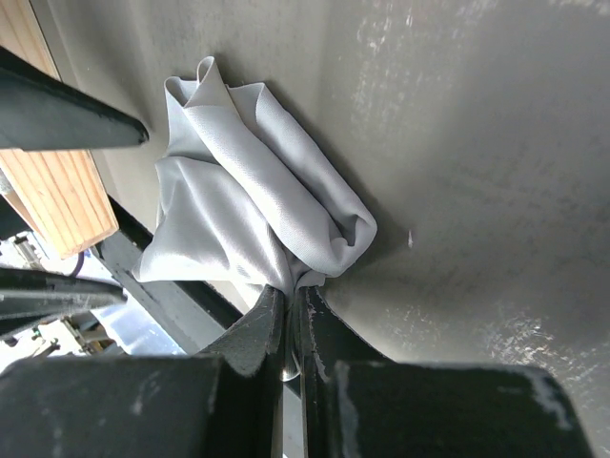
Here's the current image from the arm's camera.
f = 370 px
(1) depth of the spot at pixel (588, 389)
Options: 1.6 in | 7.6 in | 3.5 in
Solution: 3.5 in
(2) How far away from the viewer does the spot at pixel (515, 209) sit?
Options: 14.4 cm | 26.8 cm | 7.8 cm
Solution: 7.8 cm
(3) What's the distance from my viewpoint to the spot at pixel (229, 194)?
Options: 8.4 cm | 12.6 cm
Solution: 12.6 cm
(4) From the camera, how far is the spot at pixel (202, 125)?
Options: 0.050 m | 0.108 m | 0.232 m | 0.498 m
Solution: 0.108 m
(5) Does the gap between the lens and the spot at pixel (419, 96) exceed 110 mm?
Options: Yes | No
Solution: No
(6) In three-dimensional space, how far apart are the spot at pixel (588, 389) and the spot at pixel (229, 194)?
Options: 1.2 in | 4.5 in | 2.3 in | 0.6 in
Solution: 4.5 in
